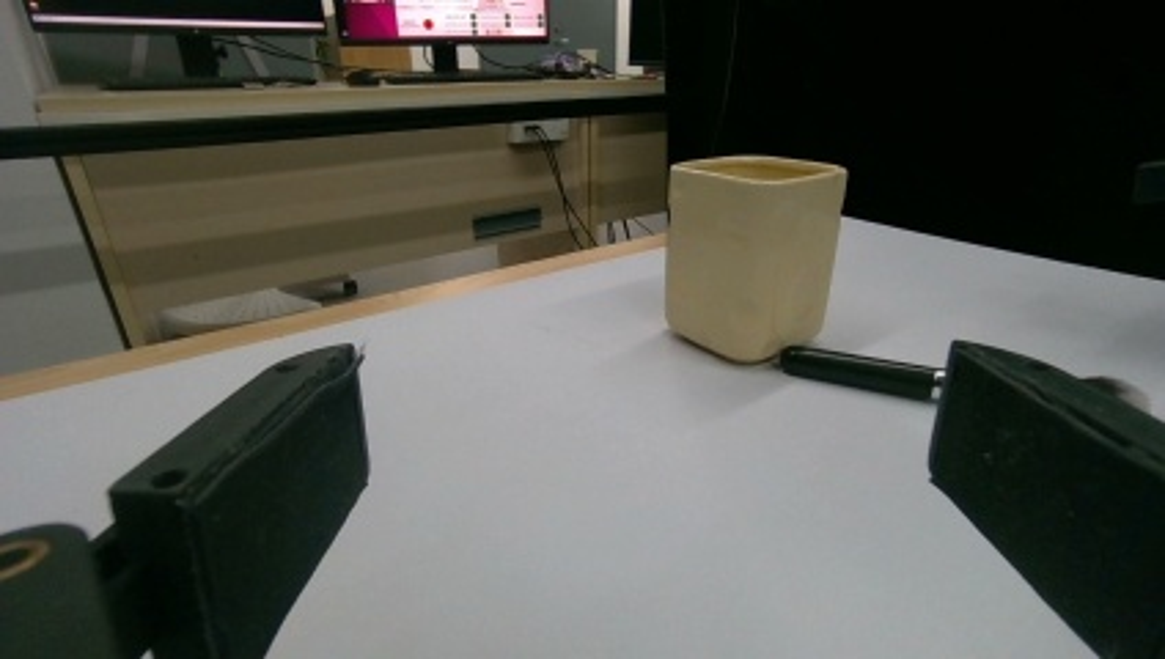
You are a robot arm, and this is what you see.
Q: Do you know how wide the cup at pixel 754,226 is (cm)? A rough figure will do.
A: ~10 cm
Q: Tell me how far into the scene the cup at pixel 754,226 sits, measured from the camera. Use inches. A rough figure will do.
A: ~12 in
